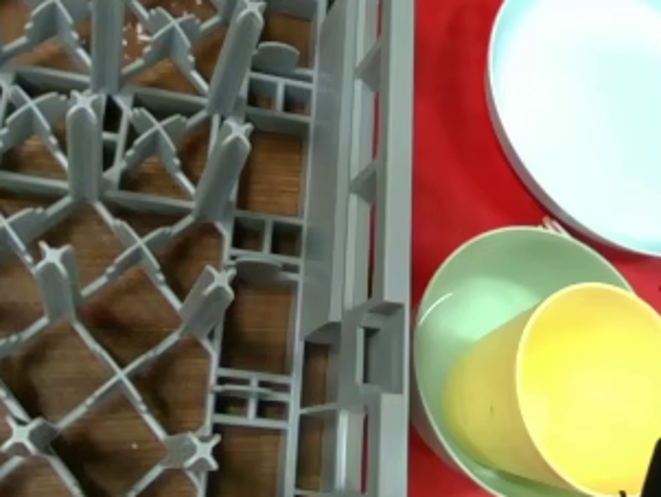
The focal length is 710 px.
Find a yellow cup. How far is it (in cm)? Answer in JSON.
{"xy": [570, 388], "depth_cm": 30.9}
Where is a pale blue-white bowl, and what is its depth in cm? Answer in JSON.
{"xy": [629, 106], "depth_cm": 41.2}
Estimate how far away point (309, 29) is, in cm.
36.8
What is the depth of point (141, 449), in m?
0.29
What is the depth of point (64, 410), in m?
0.29
